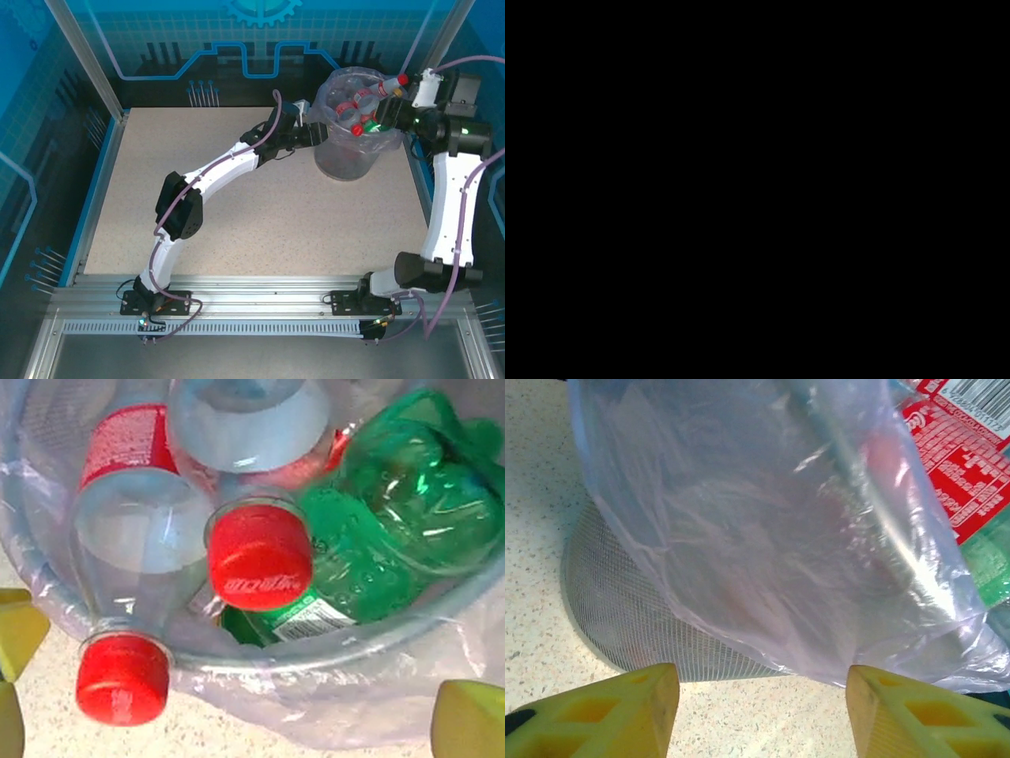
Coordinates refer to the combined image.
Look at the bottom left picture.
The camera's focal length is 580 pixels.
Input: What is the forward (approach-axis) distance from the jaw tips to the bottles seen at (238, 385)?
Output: 14.0 centimetres in the pointing direction.
